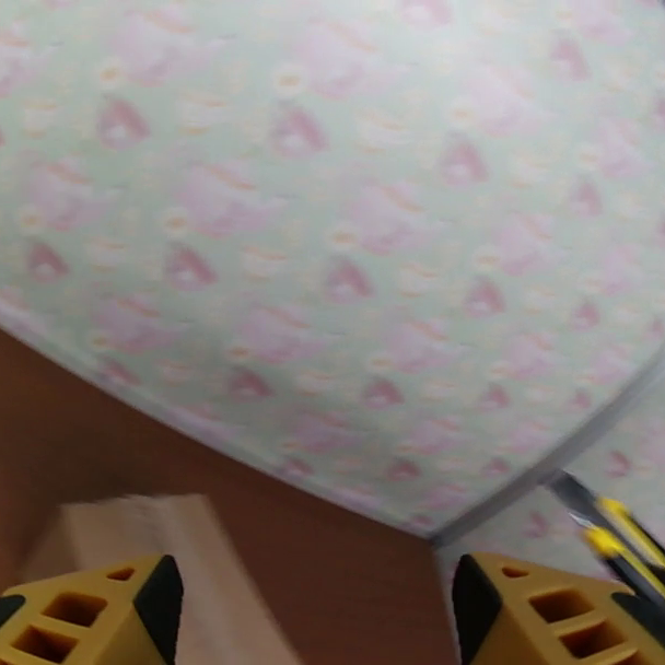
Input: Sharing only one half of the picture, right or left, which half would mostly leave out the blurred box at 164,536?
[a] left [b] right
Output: [b]
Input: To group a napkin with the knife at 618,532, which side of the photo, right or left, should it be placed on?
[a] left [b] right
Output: [b]
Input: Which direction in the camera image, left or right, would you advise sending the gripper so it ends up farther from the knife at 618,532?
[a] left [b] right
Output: [a]
